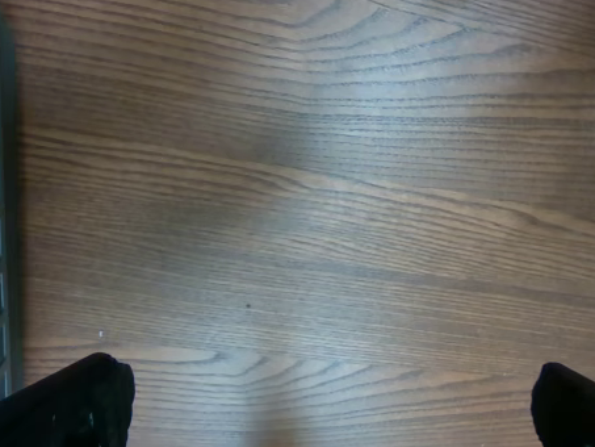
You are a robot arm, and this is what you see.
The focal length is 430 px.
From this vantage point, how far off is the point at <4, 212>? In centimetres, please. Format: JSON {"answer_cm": 28.4}
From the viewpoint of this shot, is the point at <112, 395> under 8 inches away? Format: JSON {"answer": true}
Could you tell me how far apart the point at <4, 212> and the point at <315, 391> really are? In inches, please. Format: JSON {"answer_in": 10.7}
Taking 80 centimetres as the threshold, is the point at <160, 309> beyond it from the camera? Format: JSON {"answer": false}
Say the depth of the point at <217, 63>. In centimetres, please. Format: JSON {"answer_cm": 29.9}
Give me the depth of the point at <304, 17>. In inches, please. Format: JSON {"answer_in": 11.5}
